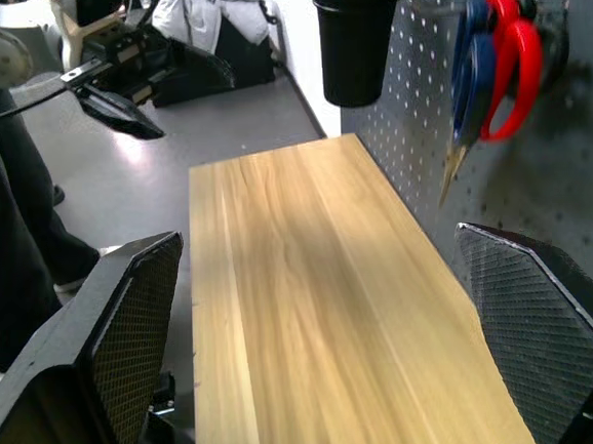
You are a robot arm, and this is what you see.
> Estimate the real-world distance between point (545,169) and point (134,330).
28.1 cm
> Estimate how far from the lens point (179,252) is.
10.2 cm
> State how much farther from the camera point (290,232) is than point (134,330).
45.1 cm
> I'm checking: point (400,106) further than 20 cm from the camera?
yes
